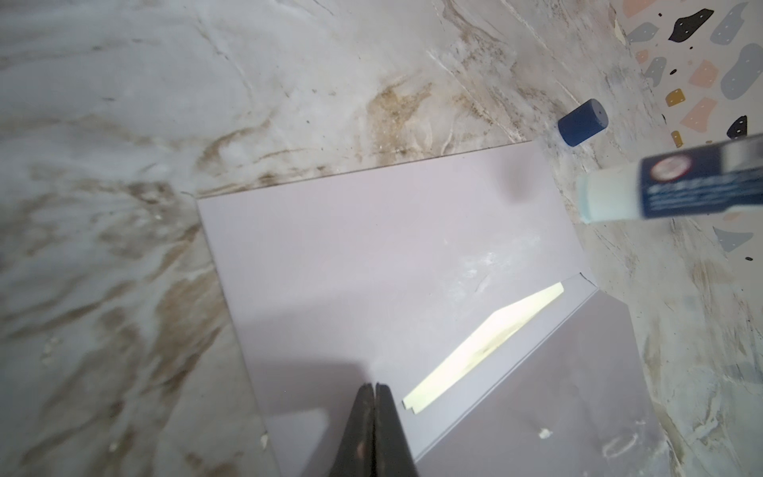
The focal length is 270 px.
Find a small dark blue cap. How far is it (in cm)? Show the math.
Pixel: (586, 120)
Edge pixels: (575, 109), (591, 136)
Apparent span = √((591 − 575)² + (136 − 109)²) = 31 px
True span ≈ 2.4 cm
Depth = focal length × true span ÷ apparent span = 270 × 2.4 ÷ 31 = 20.9 cm
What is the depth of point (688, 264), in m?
0.290
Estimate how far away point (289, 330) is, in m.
0.093
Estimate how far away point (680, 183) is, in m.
0.102
